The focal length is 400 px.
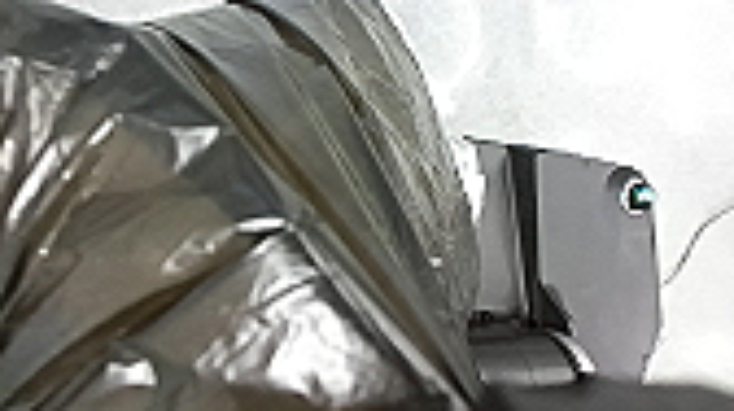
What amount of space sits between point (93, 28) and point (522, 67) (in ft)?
2.953

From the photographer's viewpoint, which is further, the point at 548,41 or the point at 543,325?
the point at 548,41

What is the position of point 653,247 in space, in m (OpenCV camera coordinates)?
(0.432, 0.063, 0.598)

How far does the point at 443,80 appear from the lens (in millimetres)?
835

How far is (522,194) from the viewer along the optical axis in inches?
22.06

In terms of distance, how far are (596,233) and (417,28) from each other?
52.7cm

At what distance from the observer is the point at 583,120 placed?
0.928 metres

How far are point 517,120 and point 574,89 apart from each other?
0.171 m

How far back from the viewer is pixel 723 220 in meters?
1.027

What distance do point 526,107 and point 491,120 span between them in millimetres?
94

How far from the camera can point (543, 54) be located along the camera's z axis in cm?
89.6

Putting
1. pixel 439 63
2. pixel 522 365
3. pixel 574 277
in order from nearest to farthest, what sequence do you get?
pixel 522 365
pixel 574 277
pixel 439 63

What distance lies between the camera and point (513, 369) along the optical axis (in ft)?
1.387

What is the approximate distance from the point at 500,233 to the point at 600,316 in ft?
0.604

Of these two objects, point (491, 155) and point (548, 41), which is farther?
point (548, 41)

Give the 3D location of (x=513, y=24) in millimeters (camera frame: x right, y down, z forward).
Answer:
(324, -402, 875)

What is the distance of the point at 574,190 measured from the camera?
0.569m

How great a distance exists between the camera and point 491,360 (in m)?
0.427

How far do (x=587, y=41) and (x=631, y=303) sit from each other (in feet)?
2.115

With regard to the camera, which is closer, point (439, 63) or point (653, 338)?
point (653, 338)

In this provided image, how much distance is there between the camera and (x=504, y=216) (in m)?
0.563

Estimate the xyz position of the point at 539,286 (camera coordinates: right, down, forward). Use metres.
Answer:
(0.232, 0.109, 0.533)

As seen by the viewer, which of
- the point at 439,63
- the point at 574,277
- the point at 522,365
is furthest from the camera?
the point at 439,63
